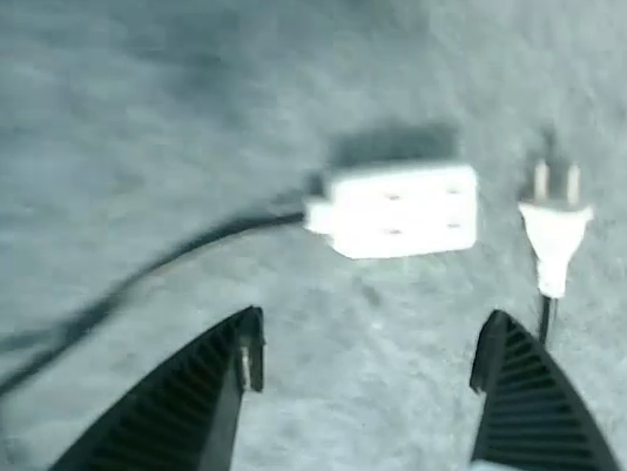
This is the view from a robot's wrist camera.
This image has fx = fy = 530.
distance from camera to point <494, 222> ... 211 millimeters.
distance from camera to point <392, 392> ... 219 millimeters.
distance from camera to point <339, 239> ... 179 millimeters.
